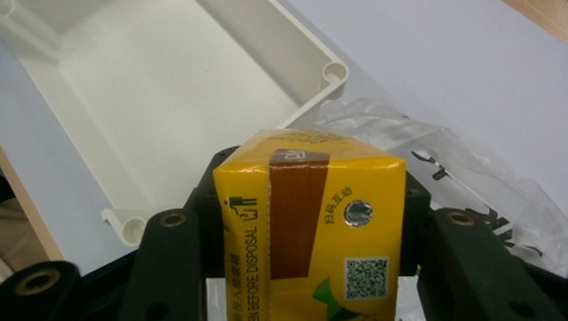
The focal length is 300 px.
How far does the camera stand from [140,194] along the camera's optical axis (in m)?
0.276

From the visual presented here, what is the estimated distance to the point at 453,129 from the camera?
27.2cm

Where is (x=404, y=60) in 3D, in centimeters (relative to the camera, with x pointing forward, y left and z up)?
(29.6, -12.1, 10.1)

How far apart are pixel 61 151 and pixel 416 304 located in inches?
14.26

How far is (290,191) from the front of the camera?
6.8 cm

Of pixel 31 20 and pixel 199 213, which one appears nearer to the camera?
pixel 199 213

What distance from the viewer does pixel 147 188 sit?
27.9 centimetres

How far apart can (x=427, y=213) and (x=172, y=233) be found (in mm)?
64

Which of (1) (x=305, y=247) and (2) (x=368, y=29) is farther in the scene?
(2) (x=368, y=29)

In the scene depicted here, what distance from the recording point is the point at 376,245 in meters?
0.071

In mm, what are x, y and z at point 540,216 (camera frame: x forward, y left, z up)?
(198, -173, -38)

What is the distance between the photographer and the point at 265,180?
68 millimetres

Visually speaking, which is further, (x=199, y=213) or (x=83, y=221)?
(x=83, y=221)

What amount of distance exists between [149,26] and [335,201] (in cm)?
34.9

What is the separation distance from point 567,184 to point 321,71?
231mm

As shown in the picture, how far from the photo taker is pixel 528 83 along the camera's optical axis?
0.278 metres

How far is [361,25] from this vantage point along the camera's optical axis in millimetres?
312

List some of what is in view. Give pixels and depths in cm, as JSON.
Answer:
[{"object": "carton", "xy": [315, 229], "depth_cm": 7.0}, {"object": "bin", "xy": [335, 69], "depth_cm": 21.2}]
